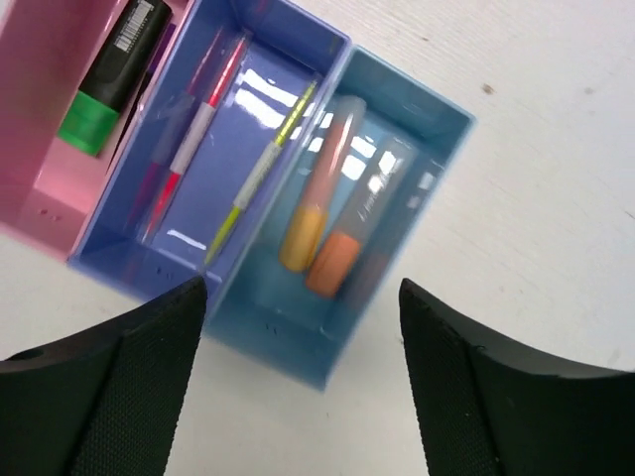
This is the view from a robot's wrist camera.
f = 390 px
Is the thin pink stick seen at (189,149) right of the gripper or left of it? Reply in plain English.
The thin pink stick seen at (189,149)? left.

Does the black cap seen at (115,79) lie on the left-hand or right-hand side of the gripper? Reply in plain English.
left

In which lateral direction, left or right, does the yellow stick seen at (261,168) sit relative to the gripper? Reply in plain English.
I'd say left.

How far left or right of the fingertips is the orange-grey marker seen at (352,233)? No need to be exact. Reply in plain English.
About 30 mm right, I think.

Can you confirm the jaws are lined up with the orange-yellow marker seen at (312,208) to within 36 mm? Reply YES or NO.
NO.

What's the remaining forward stroke to the thin pink stick seen at (189,149)? No need to be exact. Reply in plain English.
About 123 mm, forward only.

